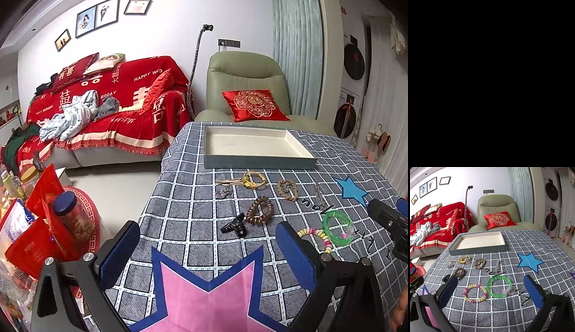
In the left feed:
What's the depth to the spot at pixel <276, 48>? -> In this image, the depth of the spot at pixel <276, 48> is roughly 1.39 m.
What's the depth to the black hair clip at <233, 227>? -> In this image, the depth of the black hair clip at <233, 227> is roughly 0.22 m.
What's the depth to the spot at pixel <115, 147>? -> In this image, the depth of the spot at pixel <115, 147> is roughly 1.06 m.
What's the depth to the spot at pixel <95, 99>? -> In this image, the depth of the spot at pixel <95, 99> is roughly 1.29 m.
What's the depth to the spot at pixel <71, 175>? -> In this image, the depth of the spot at pixel <71, 175> is roughly 1.27 m.
